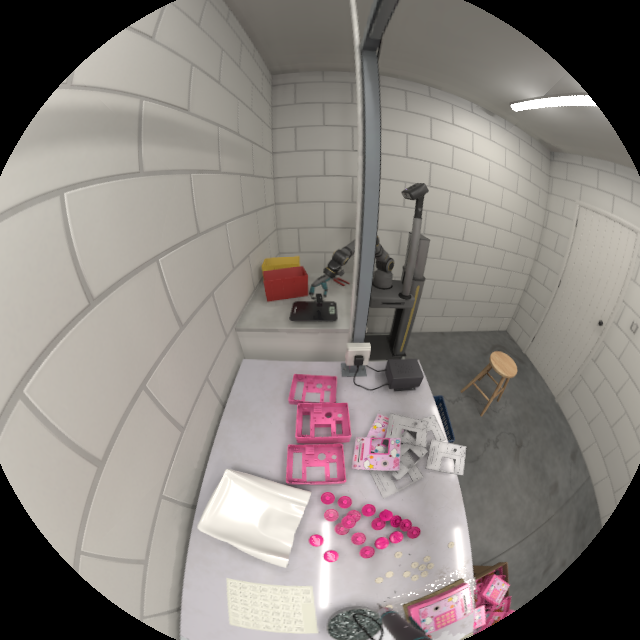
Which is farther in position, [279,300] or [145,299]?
[279,300]

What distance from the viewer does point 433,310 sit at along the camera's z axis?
2112 mm

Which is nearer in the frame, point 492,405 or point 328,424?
point 328,424

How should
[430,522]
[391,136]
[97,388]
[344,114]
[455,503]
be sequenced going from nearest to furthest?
[97,388] < [430,522] < [455,503] < [344,114] < [391,136]

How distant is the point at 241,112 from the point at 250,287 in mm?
1008

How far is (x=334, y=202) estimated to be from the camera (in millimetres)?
1546

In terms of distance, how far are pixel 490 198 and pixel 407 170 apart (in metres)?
0.941

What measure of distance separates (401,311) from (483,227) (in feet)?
4.391

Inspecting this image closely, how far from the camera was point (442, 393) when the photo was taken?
1.578 m

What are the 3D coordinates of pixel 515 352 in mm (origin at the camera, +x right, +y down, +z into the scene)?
(2522, 419, 1877)

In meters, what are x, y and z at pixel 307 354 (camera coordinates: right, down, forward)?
(-0.061, 0.169, 1.025)

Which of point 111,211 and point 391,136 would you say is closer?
point 111,211

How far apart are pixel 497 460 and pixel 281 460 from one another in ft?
5.474

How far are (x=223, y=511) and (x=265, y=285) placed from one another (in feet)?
3.232

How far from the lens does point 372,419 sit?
701mm

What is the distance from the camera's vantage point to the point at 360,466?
547 mm

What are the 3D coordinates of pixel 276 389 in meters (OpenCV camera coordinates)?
(-0.178, 0.285, 0.822)

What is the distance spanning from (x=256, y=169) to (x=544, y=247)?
3113 millimetres

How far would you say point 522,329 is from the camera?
190.4cm

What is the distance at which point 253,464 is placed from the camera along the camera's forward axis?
0.556 m

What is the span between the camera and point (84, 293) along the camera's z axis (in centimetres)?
20.5

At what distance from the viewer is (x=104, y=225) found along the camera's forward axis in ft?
0.741

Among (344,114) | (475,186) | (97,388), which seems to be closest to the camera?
(97,388)
